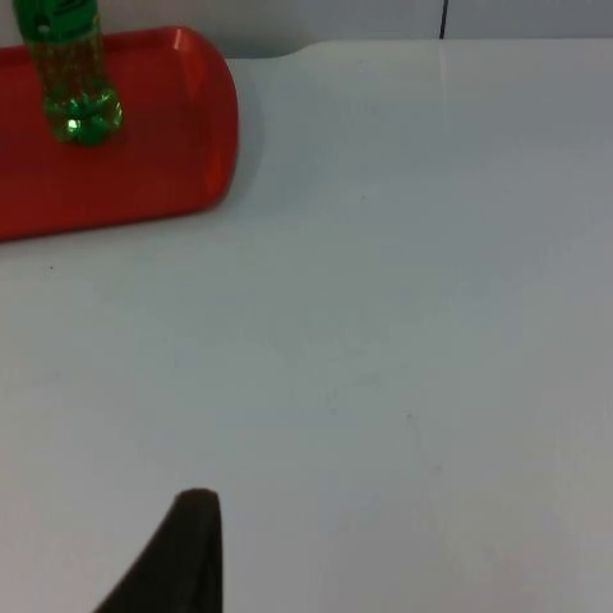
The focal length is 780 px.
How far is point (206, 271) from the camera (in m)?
0.55
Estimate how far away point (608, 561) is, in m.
0.40
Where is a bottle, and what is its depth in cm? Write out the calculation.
Pixel: (59, 28)
Edge pixels: (39, 75), (103, 60)
Apparent size = √((103 − 39)² + (75 − 60)²) = 66 px
Real size ≈ 5.1 cm
Depth = focal length × real size ÷ apparent size = 780 × 5.1 ÷ 66 = 60.3 cm
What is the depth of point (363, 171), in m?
0.61
